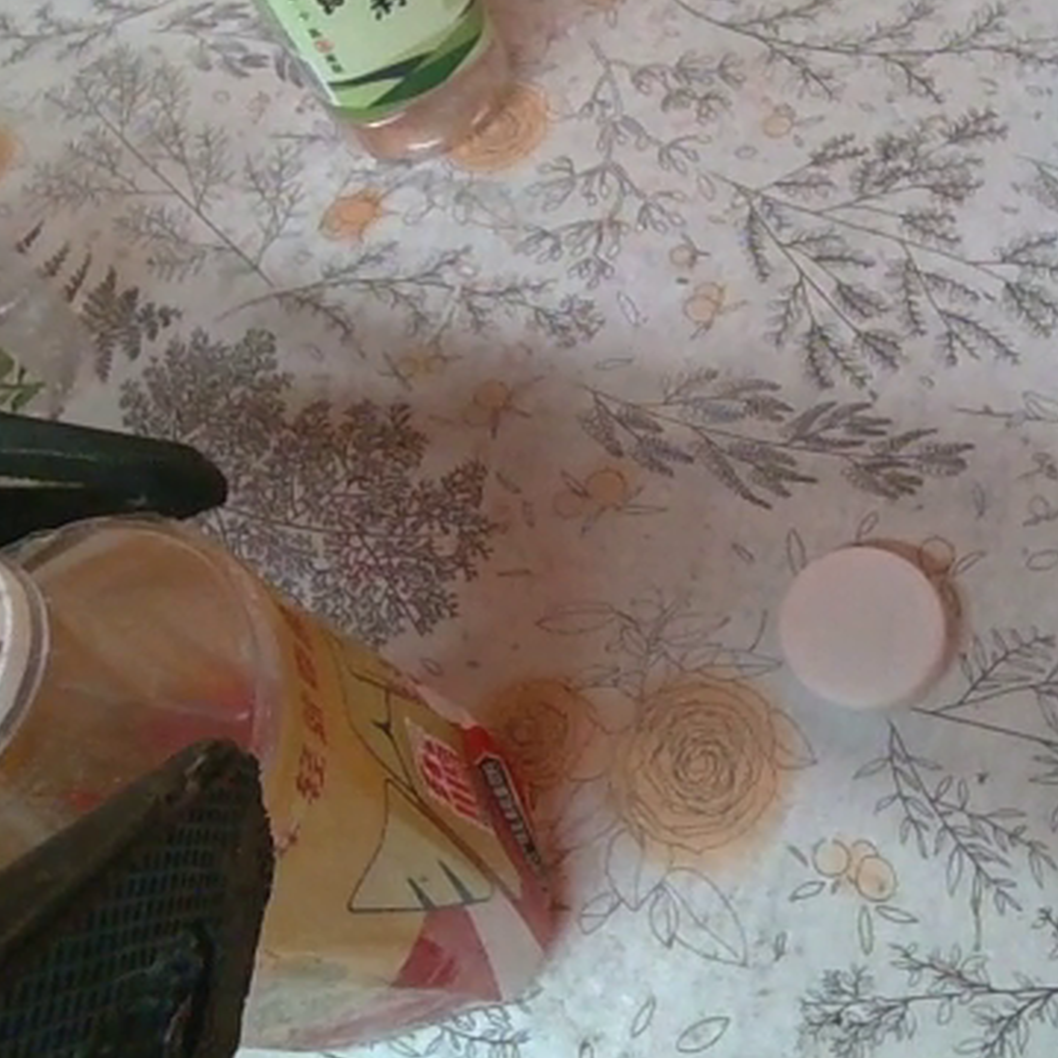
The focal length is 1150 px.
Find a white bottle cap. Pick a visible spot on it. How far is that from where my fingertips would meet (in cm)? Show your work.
Where the fingertips would meet: at (669, 787), depth ≈ 9.6 cm
White bottle cap: at (865, 627), depth ≈ 26.8 cm
Forward = object depth − fingertip depth = 26.8 − 9.6 = 17.2 cm
Right of the fingertips ≈ 5.0 cm
Down from the fingertips ≈ 2.0 cm
Distance = √(forward² + right² + down²) = √(17.2² + 5.0² + 2.0²) = 18.0 cm
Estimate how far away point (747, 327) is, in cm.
32.6
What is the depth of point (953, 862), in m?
0.251
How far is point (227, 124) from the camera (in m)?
0.413
